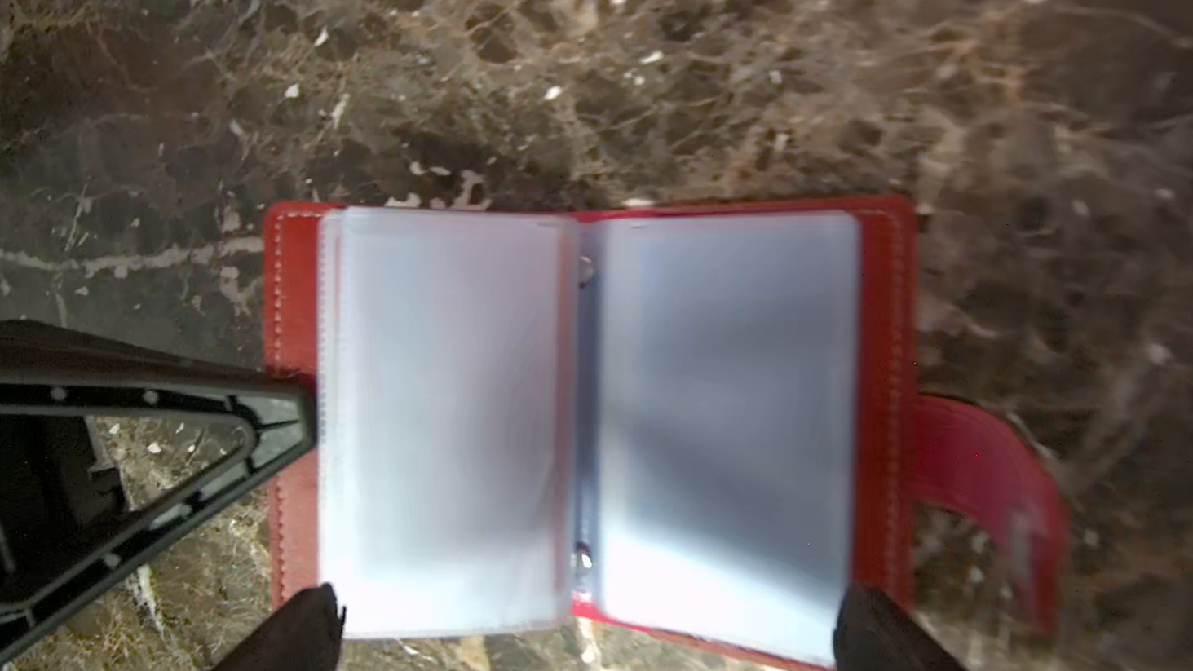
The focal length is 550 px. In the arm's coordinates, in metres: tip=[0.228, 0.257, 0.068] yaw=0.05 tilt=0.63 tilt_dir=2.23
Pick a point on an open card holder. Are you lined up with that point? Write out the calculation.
Open card holder: at (722, 424)
Spot straight below the gripper: (651, 523)
Error right in the picture ~ 0.017 m
Error up in the picture ~ 0.024 m
Picture right, in the arm's axes = (cos(yaw), sin(yaw)) = (cos(0.05), sin(0.05)) = (0.999, 0.050)
Picture up, in the arm's axes = (-sin(yaw), cos(yaw)) = (-0.050, 0.999)
Move = error right * picture right + error up * picture up = 0.017 * (0.999, 0.050) + 0.024 * (-0.050, 0.999) = (0.016, 0.025) m
Goal = tip + move = (0.228, 0.257) + (0.016, 0.025) = (0.244, 0.282) m
Length of the move = sqrt(0.016**2 + 0.025**2) = 0.030 m
Lined up (within 0.02 m)? 0.030 >= 0.02, so no
